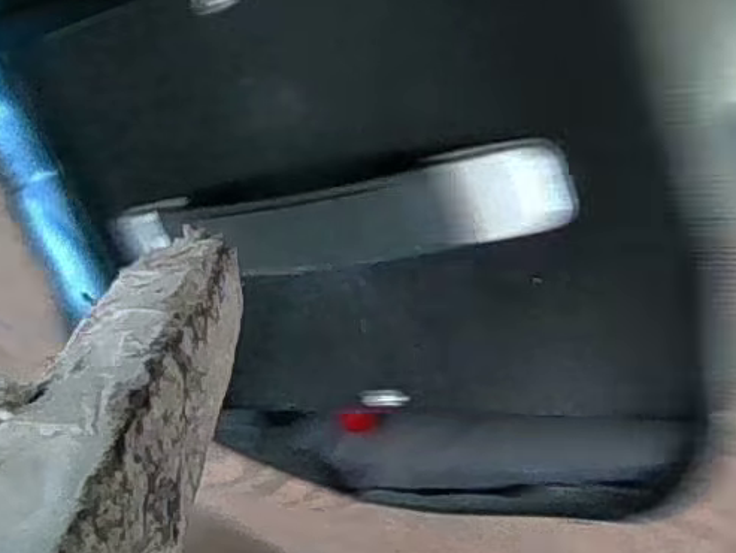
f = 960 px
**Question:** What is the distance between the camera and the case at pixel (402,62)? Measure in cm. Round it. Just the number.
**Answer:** 29

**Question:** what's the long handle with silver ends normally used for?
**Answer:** lifting and carrying

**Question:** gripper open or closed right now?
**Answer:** Can't tell for sure, since only part of the gripper is clearly in view.

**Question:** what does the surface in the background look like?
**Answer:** plain pinkish-tan surface

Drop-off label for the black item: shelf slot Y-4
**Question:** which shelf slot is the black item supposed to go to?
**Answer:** It should go to shelf slot Y-4.

